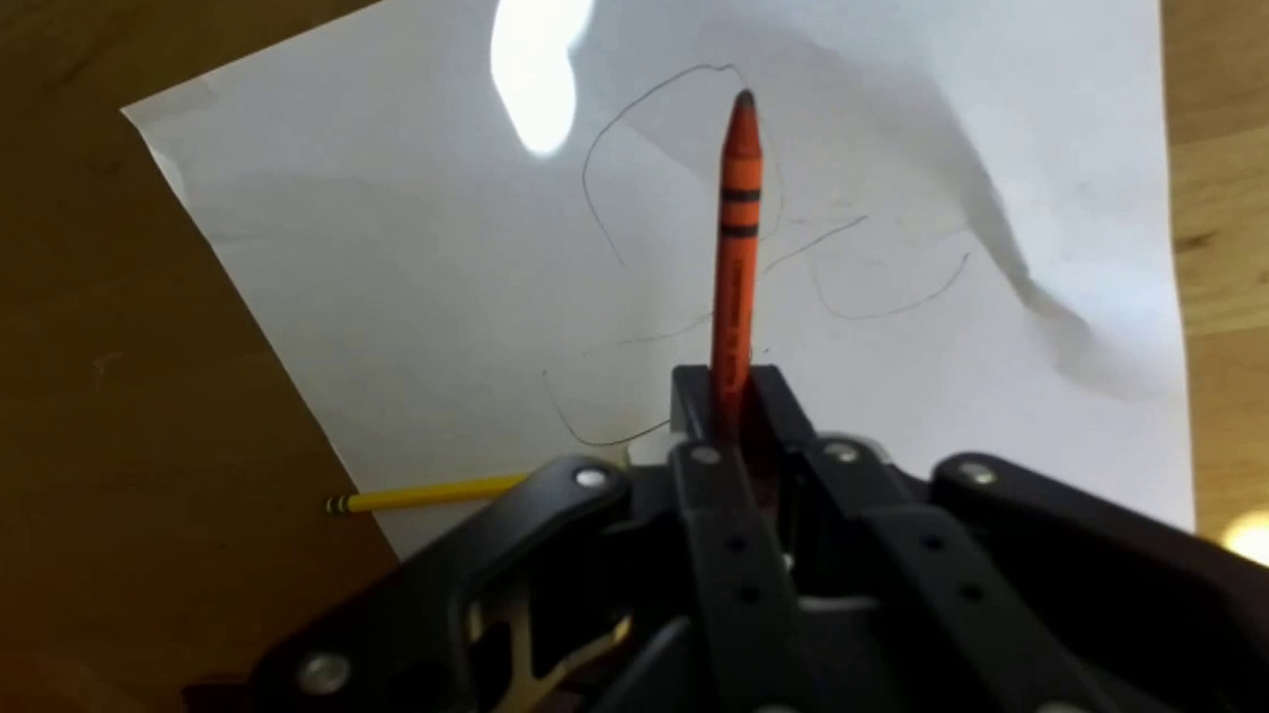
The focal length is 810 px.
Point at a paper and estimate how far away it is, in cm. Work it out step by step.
Position in the image: (370, 248)
Endpoints: (193, 221), (1168, 221)
Size in the image = 1168 - 193 = 975 px
True size: about 29.0 cm
Depth = focal length * true size / size in the image = 810 * 29.0 / 975 = 24.1 cm
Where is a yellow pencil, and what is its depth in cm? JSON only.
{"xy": [437, 492], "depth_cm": 31.3}
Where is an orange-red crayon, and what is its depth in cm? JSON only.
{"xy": [738, 269], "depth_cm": 14.9}
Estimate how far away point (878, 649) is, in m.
0.089
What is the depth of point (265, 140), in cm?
25.9
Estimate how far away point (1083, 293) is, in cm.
21.0
